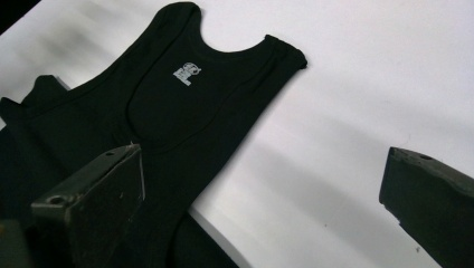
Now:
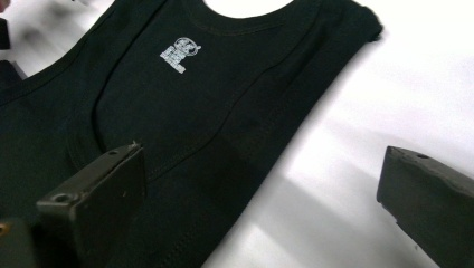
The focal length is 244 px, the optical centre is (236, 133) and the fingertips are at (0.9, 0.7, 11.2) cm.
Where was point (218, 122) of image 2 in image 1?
[212, 114]
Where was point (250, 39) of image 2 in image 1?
[233, 65]
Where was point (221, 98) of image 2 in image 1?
[214, 101]
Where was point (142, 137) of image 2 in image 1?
[162, 125]
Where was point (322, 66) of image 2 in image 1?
[273, 82]
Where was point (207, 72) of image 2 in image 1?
[205, 85]
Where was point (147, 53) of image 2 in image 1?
[163, 72]
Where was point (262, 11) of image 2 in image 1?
[240, 48]
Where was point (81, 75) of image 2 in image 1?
[115, 86]
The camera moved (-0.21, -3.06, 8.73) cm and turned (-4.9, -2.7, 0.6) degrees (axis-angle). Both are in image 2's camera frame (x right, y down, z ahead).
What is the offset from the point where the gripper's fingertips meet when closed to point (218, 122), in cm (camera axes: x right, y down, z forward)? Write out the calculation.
Same point in image 1: (212, 114)
Lens distortion: small
With the camera's turn undone = (212, 114) rotated by (4.9, 2.7, -0.6) degrees = (223, 93)
Disparity in y = 93 - 122 = -29 px
Pixels from centre = 93 - 133 = -40 px
Depth = (focal length * move down - pixels from centre * move ahead) / disparity = (244 * (-3.06) - (-40) * 8.73) / (-29) = (-746.64 - (-349.2)) / (-29) = -397.44 / (-29) = 13.7 cm
Right of the camera = (x - centre x) * depth / focal length = (218 - 236) * 13.7 / 244 = -1.0 cm
Down from the camera = (y - centre y) * depth / focal length = (122 - 133) * 13.7 / 244 = -0.6 cm
Offset = (right, down, depth) - fingertips = (-1.0, -0.6, 13.7) - (0.9, 0.7, 11.2) = (-1.9, -1.3, 2.5) cm
Between the fingers? no
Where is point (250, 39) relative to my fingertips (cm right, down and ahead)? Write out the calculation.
Same point in image 1: (233, 65)
Lens distortion: small
With the camera's turn undone = (233, 65) rotated by (4.9, 2.7, -0.6) degrees = (244, 42)
Disparity in x = 244 - 250 = -6 px, too small to triangulate
Depth by eye: about 15.1 cm
Right of the camera = (x - centre x) * depth / focal length = (250 - 236) * 15.1 / 244 = 0.9 cm
Down from the camera = (y - centre y) * depth / focal length = (39 - 133) * 15.1 / 244 = -5.8 cm
Offset = (right, down, depth) - fingertips = (0.9, -5.8, 15.1) - (0.9, 0.7, 11.2) = (0.0, -6.5, 3.9) cm
Between the fingers? no
